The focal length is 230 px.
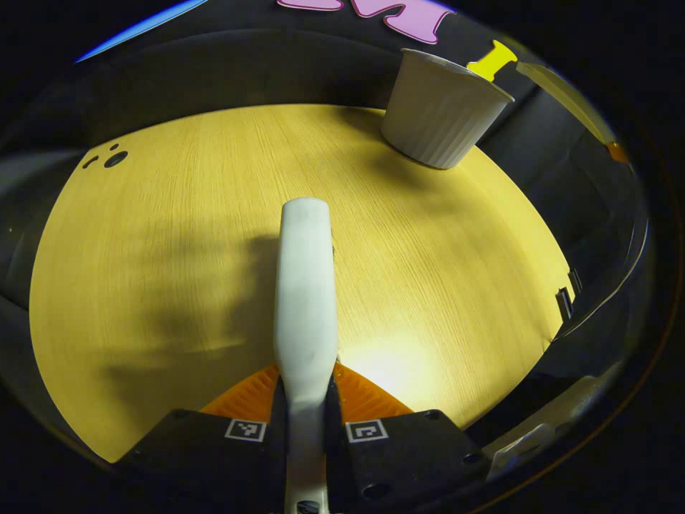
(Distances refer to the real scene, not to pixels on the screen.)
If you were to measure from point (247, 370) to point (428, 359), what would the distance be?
176 mm

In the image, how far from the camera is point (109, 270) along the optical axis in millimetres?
143

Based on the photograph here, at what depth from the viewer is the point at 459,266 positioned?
265mm

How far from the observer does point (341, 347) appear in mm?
189

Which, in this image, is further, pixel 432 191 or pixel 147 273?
pixel 432 191

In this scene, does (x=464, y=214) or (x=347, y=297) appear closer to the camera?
(x=347, y=297)

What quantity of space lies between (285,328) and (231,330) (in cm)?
8.9

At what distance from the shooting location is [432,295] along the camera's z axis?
238mm

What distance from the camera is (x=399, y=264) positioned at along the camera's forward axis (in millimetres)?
241

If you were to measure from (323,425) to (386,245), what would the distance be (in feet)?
0.669

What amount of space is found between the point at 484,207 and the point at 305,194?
1.066 ft

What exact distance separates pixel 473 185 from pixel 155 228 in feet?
1.687

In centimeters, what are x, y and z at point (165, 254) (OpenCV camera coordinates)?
(-17.1, -0.4, 17.3)

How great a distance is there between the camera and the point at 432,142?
0.305 m

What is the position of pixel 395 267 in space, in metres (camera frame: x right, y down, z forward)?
(0.057, 0.012, 0.239)

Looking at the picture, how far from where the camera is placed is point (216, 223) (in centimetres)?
20.3

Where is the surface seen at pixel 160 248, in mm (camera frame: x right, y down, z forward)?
(-178, -10, 173)

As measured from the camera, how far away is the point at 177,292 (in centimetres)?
16.3

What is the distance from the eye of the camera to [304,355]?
0.340 feet

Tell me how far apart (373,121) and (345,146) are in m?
0.168
